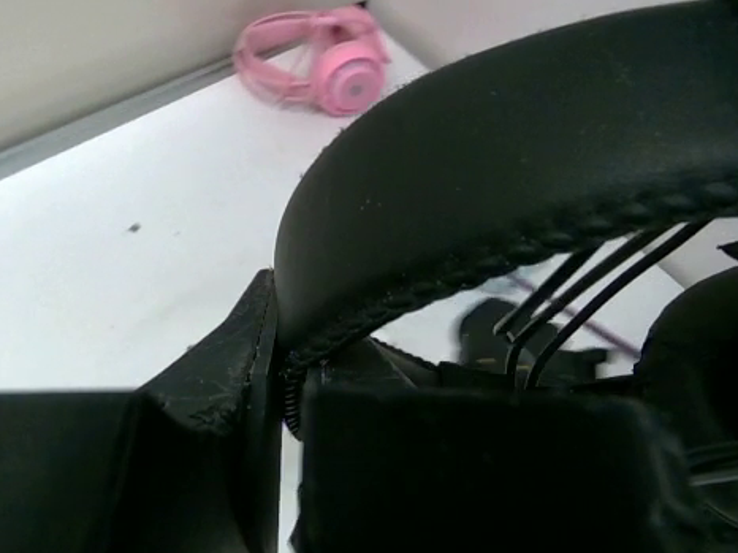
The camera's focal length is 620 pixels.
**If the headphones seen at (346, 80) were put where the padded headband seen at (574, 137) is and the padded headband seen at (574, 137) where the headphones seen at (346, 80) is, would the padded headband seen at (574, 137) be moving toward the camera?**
no

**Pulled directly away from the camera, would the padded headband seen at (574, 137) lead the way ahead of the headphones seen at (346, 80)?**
no

